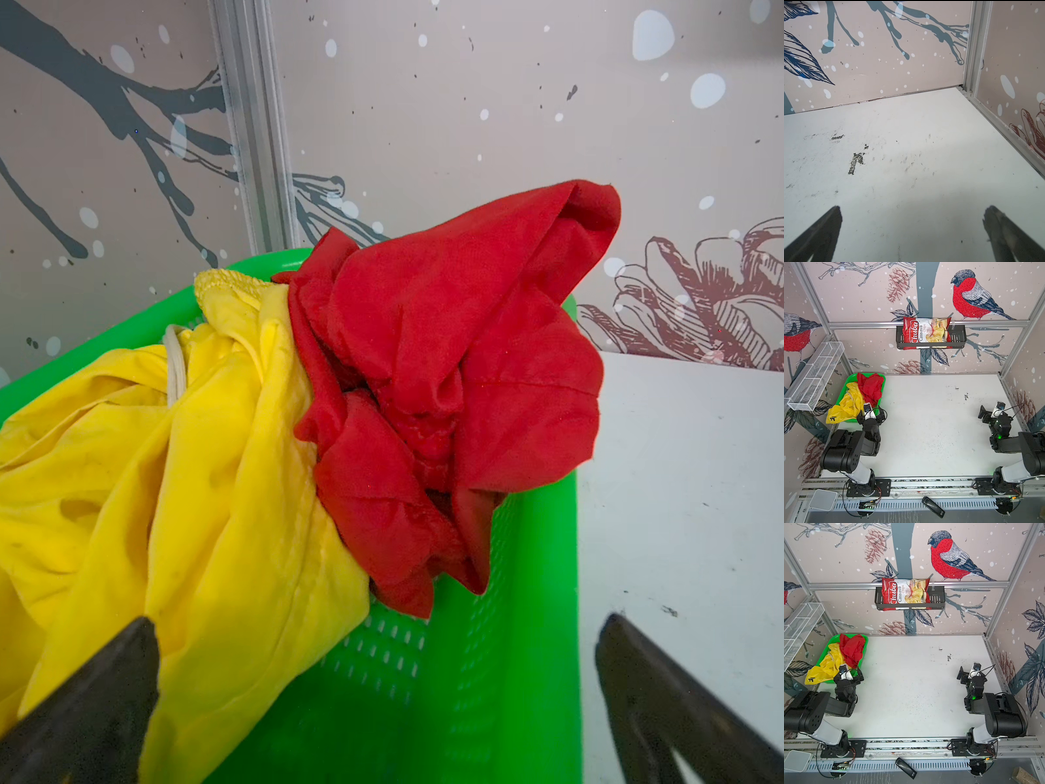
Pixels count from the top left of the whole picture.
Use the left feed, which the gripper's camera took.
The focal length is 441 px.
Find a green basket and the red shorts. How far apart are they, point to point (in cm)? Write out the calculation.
Green basket: pixel (543, 612), depth ≈ 11.9 cm
Red shorts: pixel (449, 379), depth ≈ 16.9 cm
Offset in the image plane ≈ 6.2 cm
Depth offset = 16.9 - 11.9 = 5.0 cm
Total distance = √(offset in the image plane² + depth offset²) = √(6.2² + 5.0²) = 8.0 cm
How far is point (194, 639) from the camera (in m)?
0.124
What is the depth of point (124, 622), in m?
0.130
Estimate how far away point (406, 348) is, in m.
0.167
